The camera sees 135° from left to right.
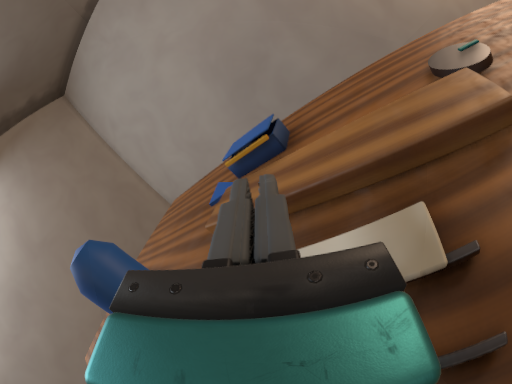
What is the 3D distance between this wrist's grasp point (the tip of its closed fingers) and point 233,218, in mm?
49

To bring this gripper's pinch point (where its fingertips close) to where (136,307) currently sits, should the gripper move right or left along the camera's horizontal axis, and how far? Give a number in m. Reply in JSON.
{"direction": "left", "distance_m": 0.039}

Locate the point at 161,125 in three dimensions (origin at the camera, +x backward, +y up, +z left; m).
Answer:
(-1.676, 0.565, 0.803)

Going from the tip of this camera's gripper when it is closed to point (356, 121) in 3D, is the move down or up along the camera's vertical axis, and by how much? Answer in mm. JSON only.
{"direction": "up", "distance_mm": 90}

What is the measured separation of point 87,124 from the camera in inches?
70.95

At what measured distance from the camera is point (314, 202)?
0.777 feet

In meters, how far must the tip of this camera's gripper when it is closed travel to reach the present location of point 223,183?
0.39

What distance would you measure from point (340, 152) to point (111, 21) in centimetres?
201.8

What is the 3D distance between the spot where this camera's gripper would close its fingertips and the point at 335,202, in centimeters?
10.8

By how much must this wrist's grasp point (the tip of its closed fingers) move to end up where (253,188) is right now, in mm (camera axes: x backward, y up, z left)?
(-169, 6, 4)

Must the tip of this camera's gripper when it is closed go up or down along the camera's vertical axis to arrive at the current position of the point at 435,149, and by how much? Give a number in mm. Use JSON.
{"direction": "up", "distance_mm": 39}

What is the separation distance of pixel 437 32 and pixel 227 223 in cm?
65.8

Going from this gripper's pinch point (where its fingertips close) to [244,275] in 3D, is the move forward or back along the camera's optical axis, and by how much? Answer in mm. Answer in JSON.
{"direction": "back", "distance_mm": 90}

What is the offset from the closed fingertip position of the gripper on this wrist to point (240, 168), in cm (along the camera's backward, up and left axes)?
(-32.8, 5.3, 3.5)

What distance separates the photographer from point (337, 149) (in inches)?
9.15

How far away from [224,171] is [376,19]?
4.120ft

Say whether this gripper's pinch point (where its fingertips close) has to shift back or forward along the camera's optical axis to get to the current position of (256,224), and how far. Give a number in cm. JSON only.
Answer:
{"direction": "back", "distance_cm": 5.2}

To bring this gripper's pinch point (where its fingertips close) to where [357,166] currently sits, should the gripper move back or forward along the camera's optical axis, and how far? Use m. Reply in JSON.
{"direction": "forward", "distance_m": 0.035}

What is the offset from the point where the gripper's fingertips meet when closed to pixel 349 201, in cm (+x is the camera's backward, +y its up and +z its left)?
(-5.3, -0.8, -9.4)

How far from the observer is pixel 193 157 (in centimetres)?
182.8
